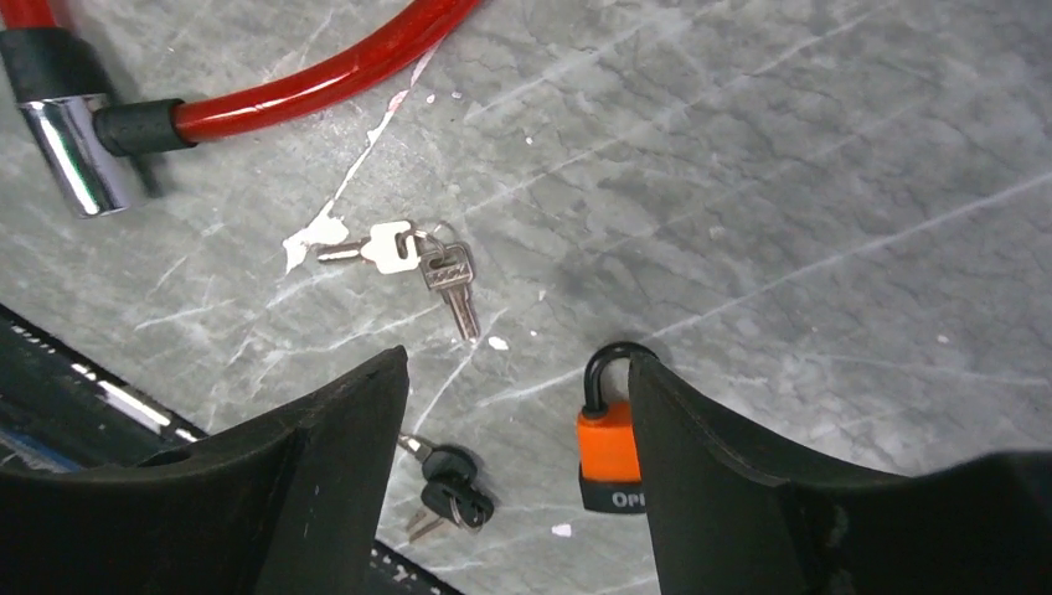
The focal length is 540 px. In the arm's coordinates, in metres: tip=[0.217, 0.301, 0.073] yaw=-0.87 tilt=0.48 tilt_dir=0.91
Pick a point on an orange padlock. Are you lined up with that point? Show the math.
Orange padlock: pixel (608, 446)
Going straight down, the gripper lands at: (540, 279)
Offset right in the image ≈ 0.029 m
Offset up in the image ≈ -0.064 m
Image right, in the arm's axes = (cos(yaw), sin(yaw)) = (cos(-0.87), sin(-0.87)) = (0.645, -0.764)
Image up, in the arm's axes = (-sin(yaw), cos(yaw)) = (0.764, 0.645)
Move = offset right × image right + offset up × image up = 0.029 × (0.645, -0.764) + (-0.064) × (0.764, 0.645) = (-0.030, -0.063) m
New position = tip + move = (0.217, 0.301) + (-0.030, -0.063) = (0.187, 0.238) m
Distance to move = √((-0.030)² + (-0.063)²) = 0.070 m
Lined up (within 0.02 m)? 0.070 ≥ 0.02, so no
